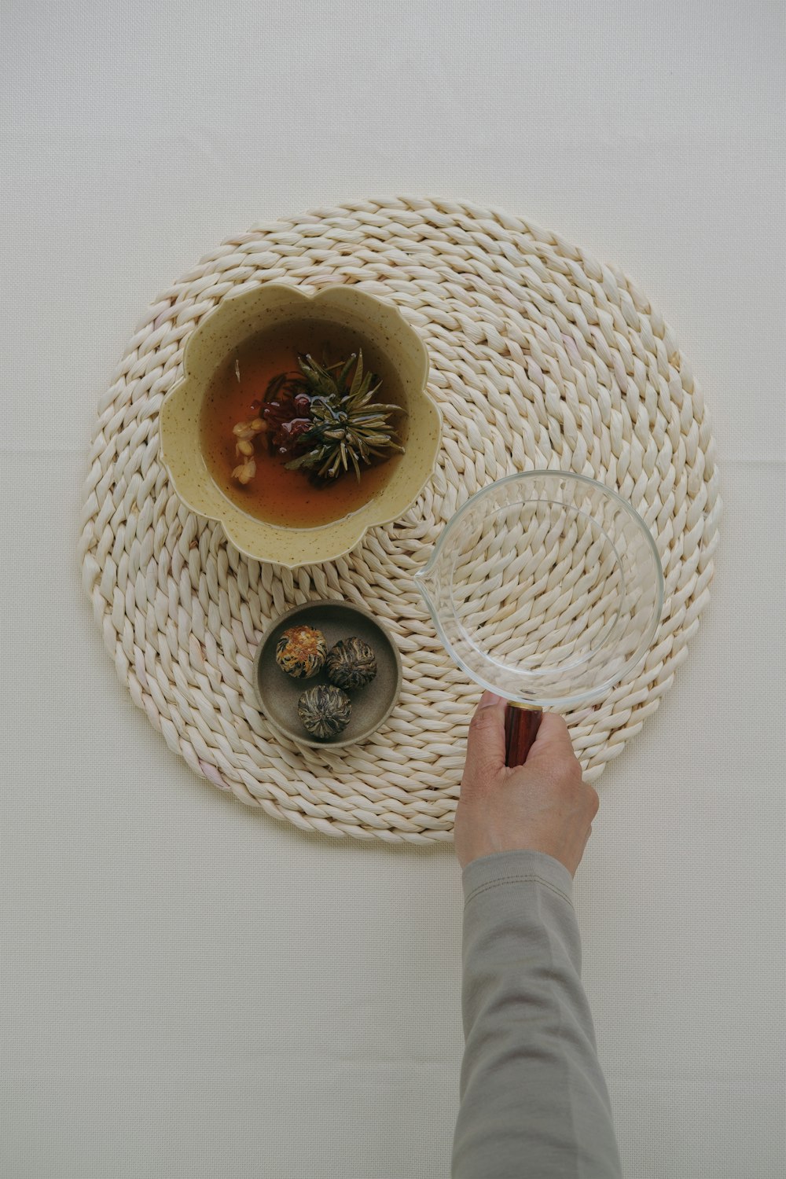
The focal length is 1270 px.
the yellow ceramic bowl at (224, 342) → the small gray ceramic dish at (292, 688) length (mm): 204
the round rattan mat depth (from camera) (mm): 749
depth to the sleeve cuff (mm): 672
